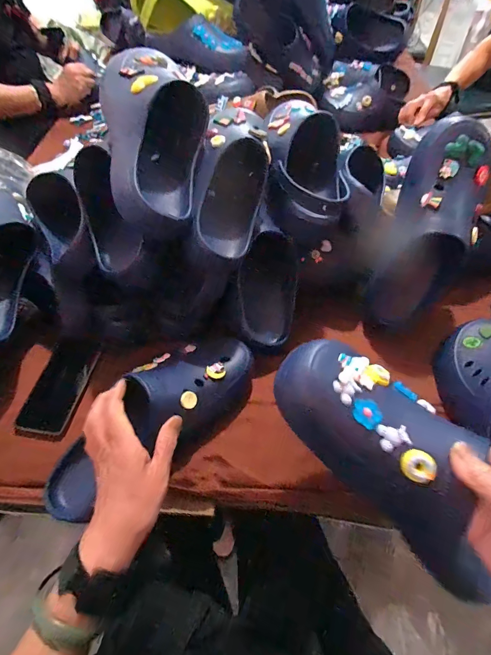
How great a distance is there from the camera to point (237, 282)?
492mm

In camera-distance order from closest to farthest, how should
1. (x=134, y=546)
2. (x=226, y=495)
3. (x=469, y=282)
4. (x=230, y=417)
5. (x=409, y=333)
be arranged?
1. (x=134, y=546)
2. (x=226, y=495)
3. (x=230, y=417)
4. (x=409, y=333)
5. (x=469, y=282)

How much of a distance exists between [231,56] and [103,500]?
98.1cm

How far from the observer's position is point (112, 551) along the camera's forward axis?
0.305m

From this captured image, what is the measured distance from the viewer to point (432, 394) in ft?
1.720

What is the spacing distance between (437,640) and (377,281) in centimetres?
84.8

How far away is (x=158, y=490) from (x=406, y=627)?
2.737 feet

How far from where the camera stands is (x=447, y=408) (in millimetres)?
493

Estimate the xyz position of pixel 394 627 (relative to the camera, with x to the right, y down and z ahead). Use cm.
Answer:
(34.2, 69.1, 78.9)

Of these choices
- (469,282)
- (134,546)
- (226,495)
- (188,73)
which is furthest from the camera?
(188,73)

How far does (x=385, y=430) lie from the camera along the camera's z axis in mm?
290

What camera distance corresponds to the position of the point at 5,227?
0.496 m

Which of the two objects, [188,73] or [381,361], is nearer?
[381,361]

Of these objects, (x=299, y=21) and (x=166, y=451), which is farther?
(x=299, y=21)

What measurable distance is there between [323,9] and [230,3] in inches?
9.37

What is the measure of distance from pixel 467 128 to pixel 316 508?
54.1 cm

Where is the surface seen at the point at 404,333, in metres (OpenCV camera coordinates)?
(0.256, 0.009, 0.551)

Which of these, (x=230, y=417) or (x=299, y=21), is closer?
(x=230, y=417)

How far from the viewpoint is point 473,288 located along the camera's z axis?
0.719 meters

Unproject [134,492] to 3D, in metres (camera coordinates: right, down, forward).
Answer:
(-0.103, 0.153, 0.319)

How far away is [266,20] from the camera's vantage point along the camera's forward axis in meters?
0.879

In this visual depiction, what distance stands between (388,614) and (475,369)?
69.7 cm

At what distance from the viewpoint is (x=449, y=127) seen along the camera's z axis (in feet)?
1.509
